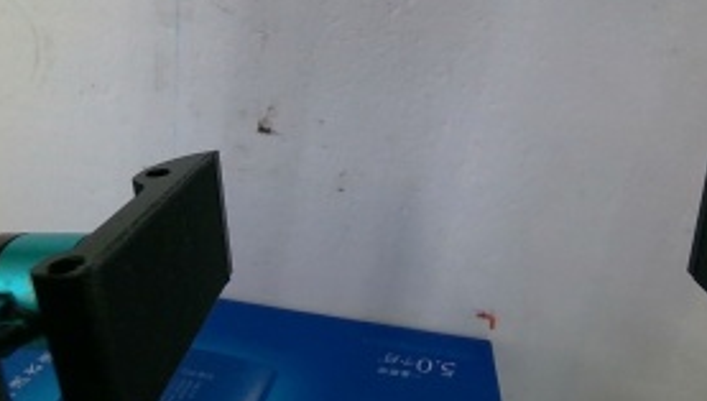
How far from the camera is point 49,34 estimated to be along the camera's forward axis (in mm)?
244

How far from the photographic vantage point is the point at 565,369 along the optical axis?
0.260 m

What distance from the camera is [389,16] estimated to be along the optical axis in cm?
22.3

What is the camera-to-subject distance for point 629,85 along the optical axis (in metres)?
0.218

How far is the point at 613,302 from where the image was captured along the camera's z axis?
24.7 centimetres

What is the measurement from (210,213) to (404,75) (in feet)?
0.482

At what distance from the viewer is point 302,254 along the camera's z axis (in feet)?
0.851

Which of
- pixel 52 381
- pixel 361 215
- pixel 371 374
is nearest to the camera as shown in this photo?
pixel 52 381

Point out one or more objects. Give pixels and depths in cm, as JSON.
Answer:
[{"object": "open-topped blue box", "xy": [315, 397], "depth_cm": 21.3}]

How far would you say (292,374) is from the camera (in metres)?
0.225

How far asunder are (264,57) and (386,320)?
132mm

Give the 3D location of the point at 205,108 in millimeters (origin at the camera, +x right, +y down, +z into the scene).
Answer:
(-63, -40, 245)

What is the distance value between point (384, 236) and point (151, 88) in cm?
12.0

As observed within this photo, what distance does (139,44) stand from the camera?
240mm

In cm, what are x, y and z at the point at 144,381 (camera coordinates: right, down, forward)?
(-2.8, 2.5, 8.0)

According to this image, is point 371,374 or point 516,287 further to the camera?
point 516,287

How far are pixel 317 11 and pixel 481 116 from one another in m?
0.081
